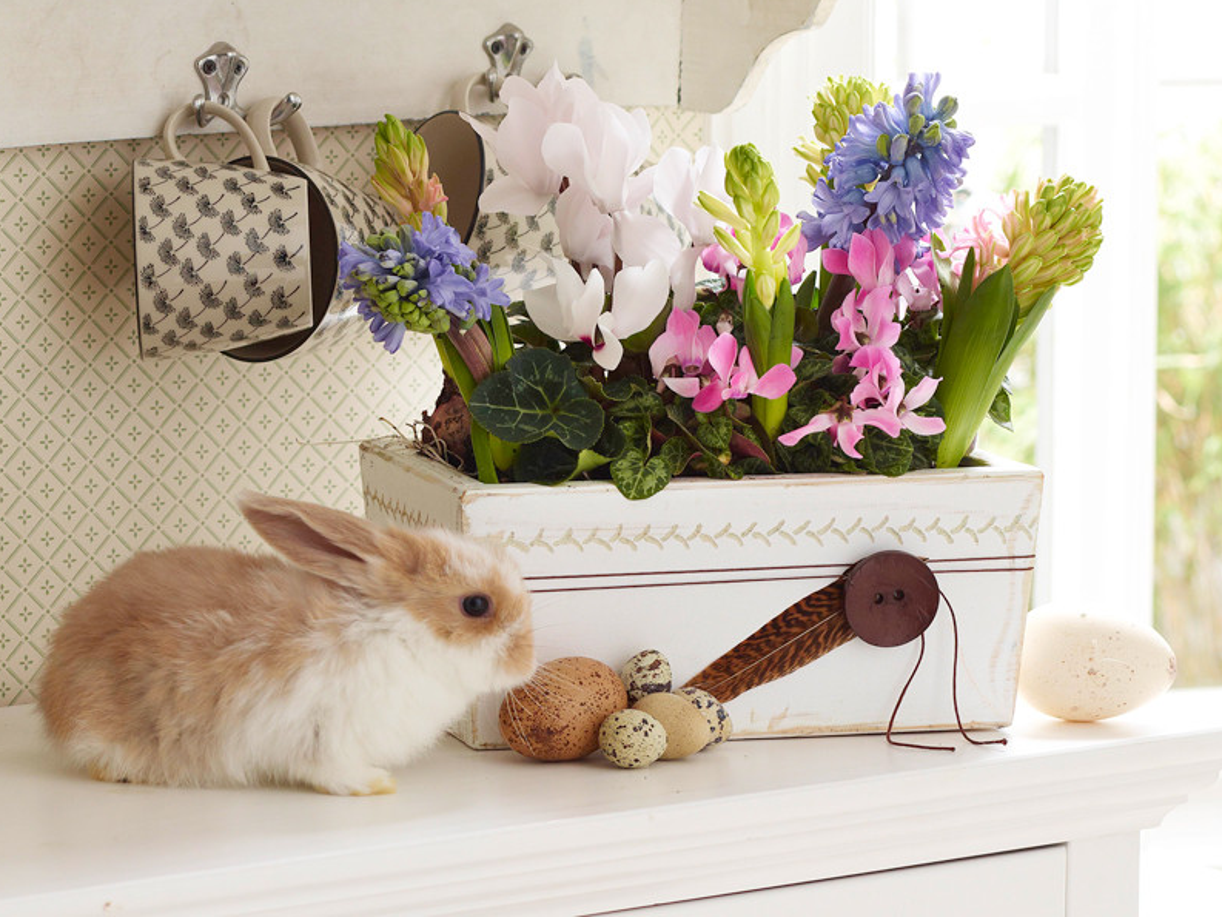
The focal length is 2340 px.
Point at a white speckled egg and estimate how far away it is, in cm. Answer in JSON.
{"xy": [1091, 665], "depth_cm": 113.4}
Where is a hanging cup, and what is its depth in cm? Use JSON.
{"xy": [325, 228], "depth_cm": 119.1}
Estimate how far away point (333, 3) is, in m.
1.272
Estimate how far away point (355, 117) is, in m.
1.287
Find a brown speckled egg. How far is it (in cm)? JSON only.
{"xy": [561, 709], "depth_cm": 106.7}
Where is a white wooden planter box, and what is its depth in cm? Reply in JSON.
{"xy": [751, 577], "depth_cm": 109.5}
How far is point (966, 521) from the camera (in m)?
1.103
